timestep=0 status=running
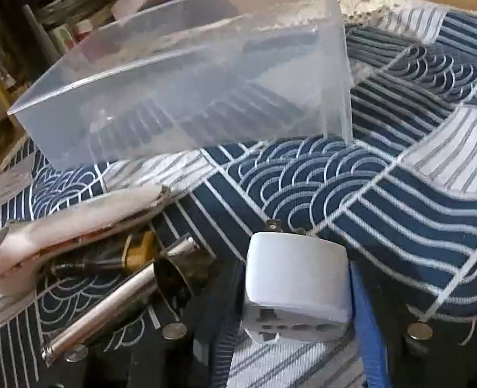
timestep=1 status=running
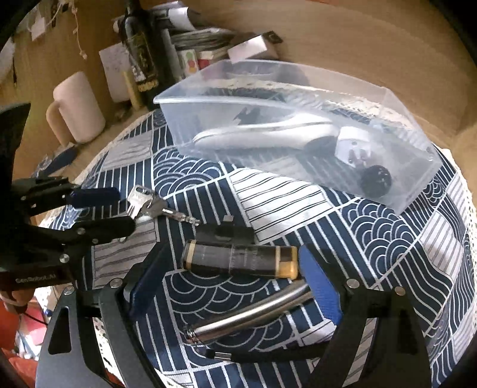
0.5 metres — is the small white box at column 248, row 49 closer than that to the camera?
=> Yes
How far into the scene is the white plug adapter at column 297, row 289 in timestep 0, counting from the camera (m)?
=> 0.100 metres
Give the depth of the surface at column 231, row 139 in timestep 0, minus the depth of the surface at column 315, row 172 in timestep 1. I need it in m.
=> 0.066 metres
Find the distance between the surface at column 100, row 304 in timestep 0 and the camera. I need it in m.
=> 0.147 metres
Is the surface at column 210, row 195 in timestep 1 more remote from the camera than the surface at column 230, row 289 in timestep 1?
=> Yes
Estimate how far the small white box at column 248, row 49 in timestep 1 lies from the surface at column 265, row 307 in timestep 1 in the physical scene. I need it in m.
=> 0.352 metres
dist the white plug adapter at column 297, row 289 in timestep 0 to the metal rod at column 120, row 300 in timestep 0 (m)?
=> 0.092 metres
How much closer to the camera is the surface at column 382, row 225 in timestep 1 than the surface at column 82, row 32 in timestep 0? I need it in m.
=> 0.234 metres
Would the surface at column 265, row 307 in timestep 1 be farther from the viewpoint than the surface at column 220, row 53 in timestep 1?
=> No
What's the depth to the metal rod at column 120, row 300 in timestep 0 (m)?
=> 0.147 metres
